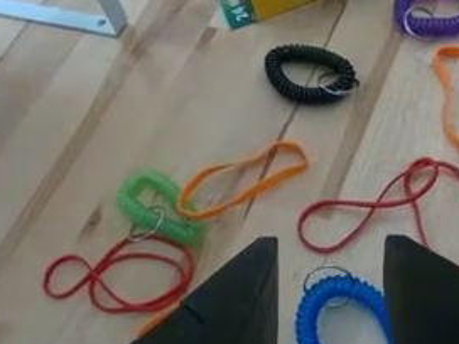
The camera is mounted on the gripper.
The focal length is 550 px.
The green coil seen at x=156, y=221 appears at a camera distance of 11.7 inches.
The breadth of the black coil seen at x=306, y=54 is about 2.1 inches.
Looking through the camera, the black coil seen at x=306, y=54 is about 13.4 inches away.
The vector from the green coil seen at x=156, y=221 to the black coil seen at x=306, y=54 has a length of 5.4 inches.
